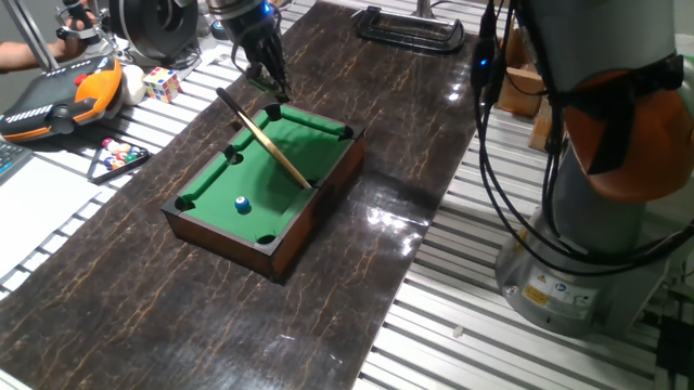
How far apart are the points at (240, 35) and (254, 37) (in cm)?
2.0
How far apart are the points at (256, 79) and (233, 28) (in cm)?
7.9
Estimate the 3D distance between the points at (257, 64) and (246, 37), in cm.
4.4
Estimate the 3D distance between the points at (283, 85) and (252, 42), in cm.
11.6
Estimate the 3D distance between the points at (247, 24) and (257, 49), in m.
0.042
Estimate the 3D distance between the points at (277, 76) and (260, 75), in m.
0.057
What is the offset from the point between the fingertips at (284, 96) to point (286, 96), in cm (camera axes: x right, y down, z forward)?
0.6, 0.3, -1.6
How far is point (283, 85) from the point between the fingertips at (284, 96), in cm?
2.1
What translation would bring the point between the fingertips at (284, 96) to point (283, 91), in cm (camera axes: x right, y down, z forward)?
0.1, -0.4, -2.4
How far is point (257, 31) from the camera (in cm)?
72.2
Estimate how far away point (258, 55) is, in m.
0.745
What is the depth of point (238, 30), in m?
0.717
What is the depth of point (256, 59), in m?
0.744
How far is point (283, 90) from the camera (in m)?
0.820
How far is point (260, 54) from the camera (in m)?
0.751
